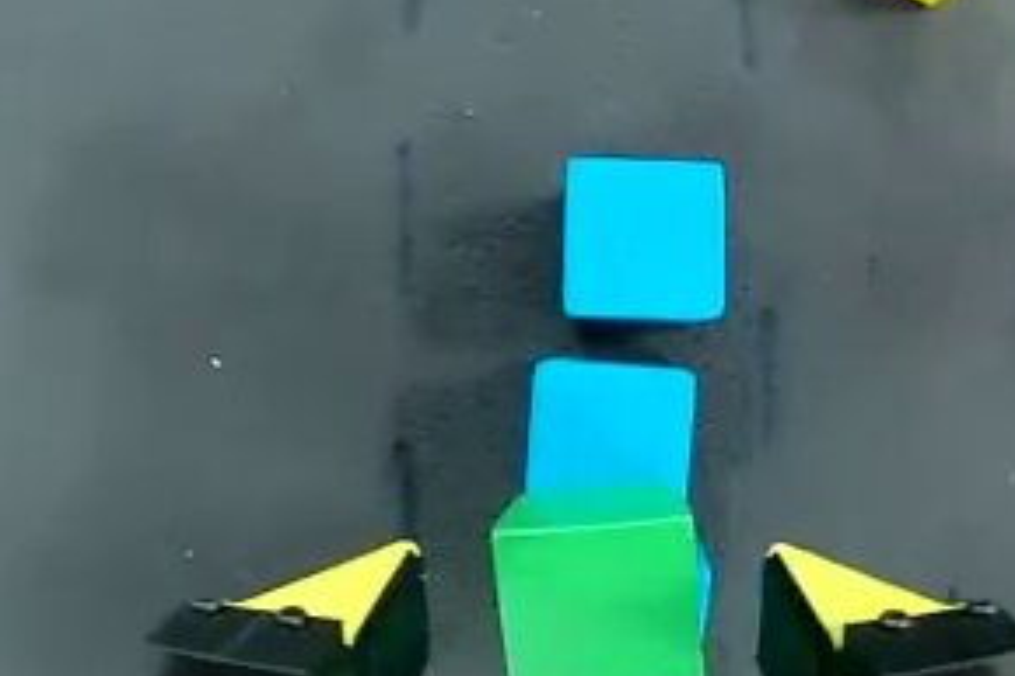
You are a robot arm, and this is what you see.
grip width for the blue cube seen at (645, 218) - 2.9 cm
sensor-to-blue cube seen at (645, 218) distance - 13.7 cm
estimated depth of the green cube seen at (593, 562) - 10.3 cm
